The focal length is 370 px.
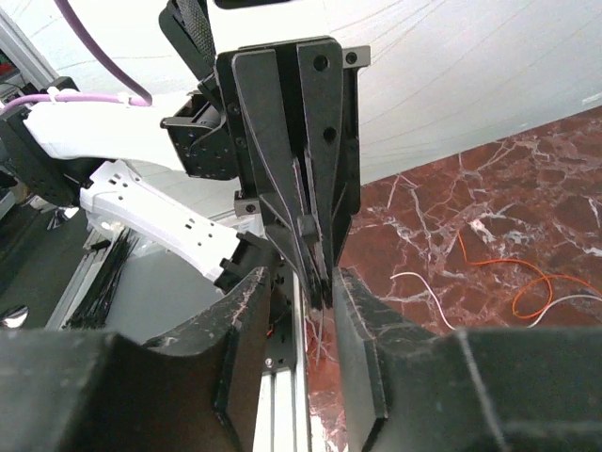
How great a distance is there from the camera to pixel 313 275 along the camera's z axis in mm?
162

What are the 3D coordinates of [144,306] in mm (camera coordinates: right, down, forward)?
(-305, 149, 704)

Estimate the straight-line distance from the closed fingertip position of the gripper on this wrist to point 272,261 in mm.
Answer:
354

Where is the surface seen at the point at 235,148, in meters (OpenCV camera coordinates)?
(-0.038, -0.045, 0.205)

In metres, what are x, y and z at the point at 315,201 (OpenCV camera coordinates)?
(0.006, -0.012, 0.170)

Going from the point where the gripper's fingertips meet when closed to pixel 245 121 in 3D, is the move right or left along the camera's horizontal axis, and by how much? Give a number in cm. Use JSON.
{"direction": "left", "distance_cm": 2.3}

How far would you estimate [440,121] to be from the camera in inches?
27.88

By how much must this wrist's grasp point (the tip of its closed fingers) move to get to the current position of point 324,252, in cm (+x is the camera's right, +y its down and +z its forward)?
(1.5, -0.7, 1.5)

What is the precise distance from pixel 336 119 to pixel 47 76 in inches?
26.20

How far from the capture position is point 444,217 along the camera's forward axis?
0.592m

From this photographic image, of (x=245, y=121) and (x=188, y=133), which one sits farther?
(x=188, y=133)

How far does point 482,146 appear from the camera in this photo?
0.677 metres

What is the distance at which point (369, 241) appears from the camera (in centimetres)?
61.9

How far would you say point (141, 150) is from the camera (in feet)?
1.138

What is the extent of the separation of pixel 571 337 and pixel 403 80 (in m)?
0.691

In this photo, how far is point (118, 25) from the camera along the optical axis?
56.5cm

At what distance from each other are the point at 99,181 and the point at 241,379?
43.1cm

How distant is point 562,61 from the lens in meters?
0.642

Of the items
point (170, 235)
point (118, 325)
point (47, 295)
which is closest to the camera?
point (170, 235)

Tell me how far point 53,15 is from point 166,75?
17.9cm

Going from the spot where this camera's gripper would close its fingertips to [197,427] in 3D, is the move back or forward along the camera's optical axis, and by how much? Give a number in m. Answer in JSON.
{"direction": "back", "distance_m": 0.098}

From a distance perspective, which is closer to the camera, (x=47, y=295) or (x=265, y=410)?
(x=265, y=410)

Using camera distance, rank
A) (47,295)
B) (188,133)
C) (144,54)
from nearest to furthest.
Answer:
(188,133), (144,54), (47,295)

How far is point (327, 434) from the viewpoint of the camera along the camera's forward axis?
1.398ft

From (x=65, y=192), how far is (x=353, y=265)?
15.99 inches

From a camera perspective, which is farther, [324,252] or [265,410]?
[324,252]

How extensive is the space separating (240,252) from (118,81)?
1.313 ft
